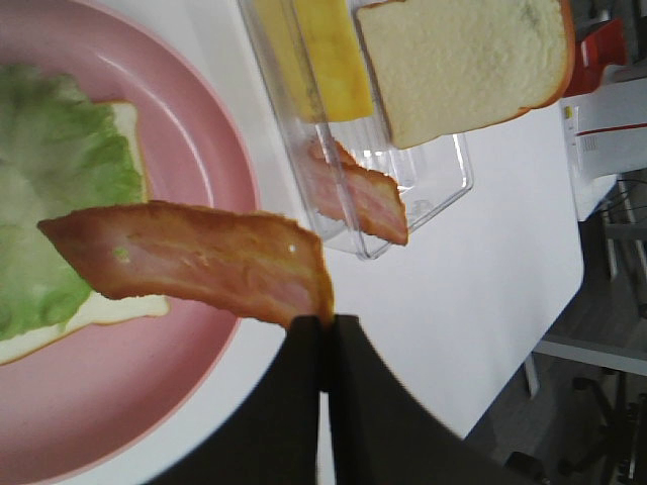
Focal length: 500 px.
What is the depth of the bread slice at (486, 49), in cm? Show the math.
True size ≈ 13.1 cm
Edge pixels: (376, 79), (572, 26)
Apparent size = √((572 - 376)² + (79 - 26)²) = 203 px
Distance = focal length · true size / apparent size = 500 · 13.1 / 203 = 32.3 cm
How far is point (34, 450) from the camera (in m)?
0.225
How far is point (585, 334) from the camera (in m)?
2.498
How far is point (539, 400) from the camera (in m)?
2.269
